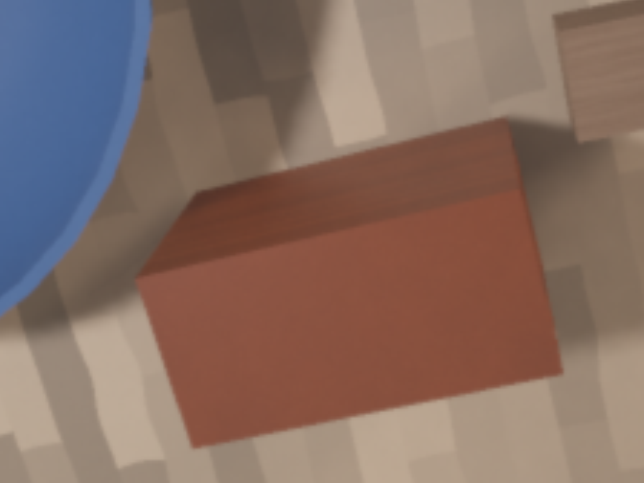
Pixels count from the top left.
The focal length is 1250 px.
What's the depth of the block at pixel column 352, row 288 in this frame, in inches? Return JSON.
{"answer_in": 9.2}
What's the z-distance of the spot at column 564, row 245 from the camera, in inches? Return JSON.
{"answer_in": 11.4}
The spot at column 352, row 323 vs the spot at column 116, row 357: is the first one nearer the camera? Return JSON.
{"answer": true}
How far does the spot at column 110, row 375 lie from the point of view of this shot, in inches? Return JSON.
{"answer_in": 12.3}
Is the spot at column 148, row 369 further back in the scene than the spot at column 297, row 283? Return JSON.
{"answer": true}
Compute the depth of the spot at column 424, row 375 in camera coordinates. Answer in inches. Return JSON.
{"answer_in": 9.4}
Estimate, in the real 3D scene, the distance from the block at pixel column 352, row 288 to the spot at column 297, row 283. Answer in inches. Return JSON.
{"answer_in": 0.4}
